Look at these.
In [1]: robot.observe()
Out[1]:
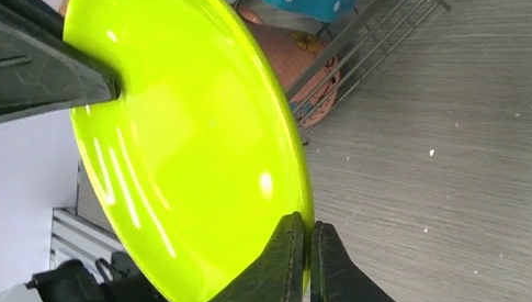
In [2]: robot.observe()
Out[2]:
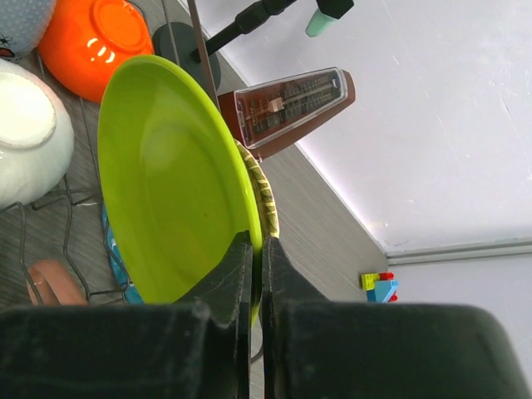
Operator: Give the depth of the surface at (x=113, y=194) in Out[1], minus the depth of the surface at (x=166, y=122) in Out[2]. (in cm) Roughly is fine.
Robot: 6
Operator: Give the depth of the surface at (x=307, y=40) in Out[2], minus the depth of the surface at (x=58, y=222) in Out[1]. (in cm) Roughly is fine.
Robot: -29
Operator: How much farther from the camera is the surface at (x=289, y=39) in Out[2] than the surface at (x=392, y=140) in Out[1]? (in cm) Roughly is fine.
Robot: 16
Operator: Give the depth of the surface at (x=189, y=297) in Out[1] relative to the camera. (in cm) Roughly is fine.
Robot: 21
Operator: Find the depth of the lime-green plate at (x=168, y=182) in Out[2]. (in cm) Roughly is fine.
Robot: 20
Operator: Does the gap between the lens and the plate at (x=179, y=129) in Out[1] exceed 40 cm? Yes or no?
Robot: No.
